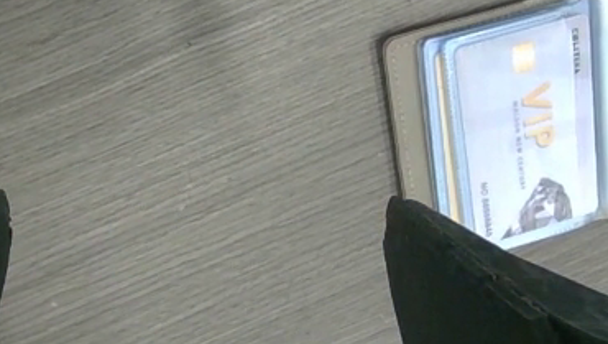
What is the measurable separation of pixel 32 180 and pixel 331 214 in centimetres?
11.9

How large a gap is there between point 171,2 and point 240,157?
0.066 m

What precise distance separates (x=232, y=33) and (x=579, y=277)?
0.197 metres

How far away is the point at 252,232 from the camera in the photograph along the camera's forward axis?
0.289m

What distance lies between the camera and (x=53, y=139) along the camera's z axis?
0.826ft

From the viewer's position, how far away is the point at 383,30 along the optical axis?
27.2 cm

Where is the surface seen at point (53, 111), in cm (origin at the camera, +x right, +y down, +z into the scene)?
(-9.1, -2.2, 24.8)

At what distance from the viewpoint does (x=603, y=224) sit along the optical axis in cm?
33.5

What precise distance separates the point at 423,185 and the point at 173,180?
0.331ft

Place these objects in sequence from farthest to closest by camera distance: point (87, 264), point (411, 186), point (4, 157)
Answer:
point (411, 186)
point (87, 264)
point (4, 157)

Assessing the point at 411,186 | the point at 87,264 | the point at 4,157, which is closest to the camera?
the point at 4,157

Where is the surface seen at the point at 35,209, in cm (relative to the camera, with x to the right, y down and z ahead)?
(-10.2, 1.5, 26.0)

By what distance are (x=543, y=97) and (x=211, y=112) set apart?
128mm

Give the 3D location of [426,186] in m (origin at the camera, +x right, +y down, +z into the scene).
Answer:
(0.048, 0.005, 0.297)

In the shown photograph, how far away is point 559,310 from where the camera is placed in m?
0.091

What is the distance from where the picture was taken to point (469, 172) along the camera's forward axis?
11.47 inches

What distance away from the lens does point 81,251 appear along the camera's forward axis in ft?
0.890

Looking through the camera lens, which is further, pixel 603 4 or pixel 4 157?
pixel 603 4

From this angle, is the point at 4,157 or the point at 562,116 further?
the point at 562,116

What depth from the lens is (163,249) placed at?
0.280 m

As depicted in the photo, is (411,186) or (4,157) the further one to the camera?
(411,186)

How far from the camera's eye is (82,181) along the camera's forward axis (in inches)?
10.28

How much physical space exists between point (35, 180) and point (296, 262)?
4.38 inches
